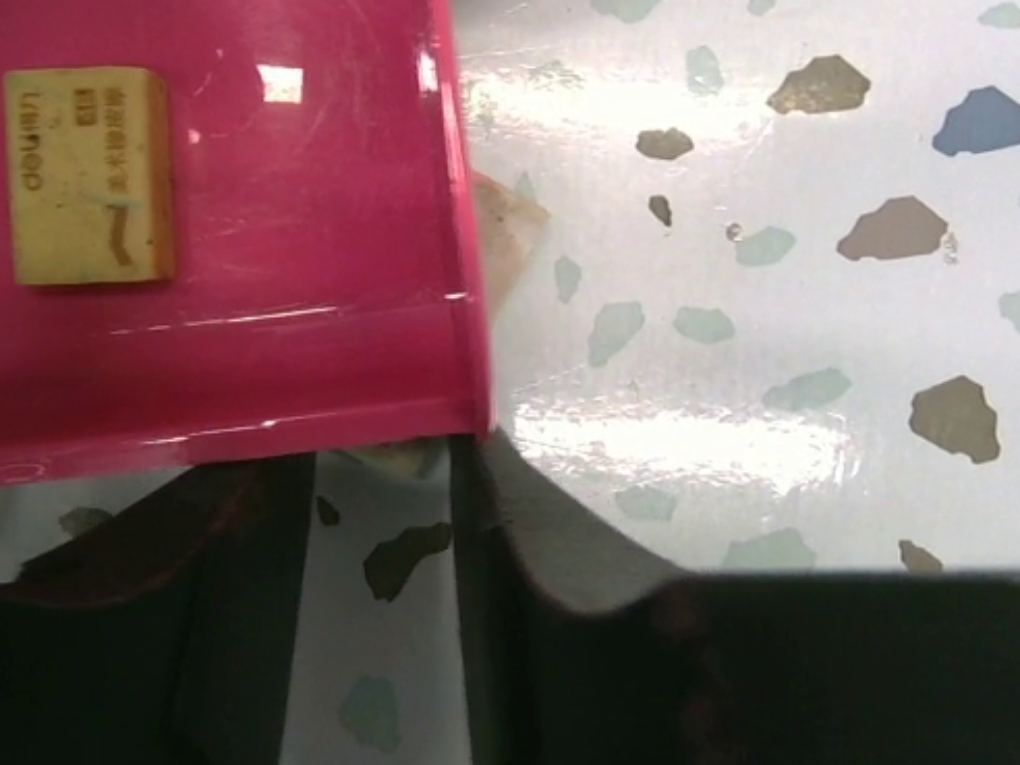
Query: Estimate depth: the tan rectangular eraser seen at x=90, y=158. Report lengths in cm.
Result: Approximately 13.1cm.
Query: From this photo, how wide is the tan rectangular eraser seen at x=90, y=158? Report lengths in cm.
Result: Approximately 2.5cm.
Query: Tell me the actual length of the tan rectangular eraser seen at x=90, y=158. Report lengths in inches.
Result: Approximately 1.4in.
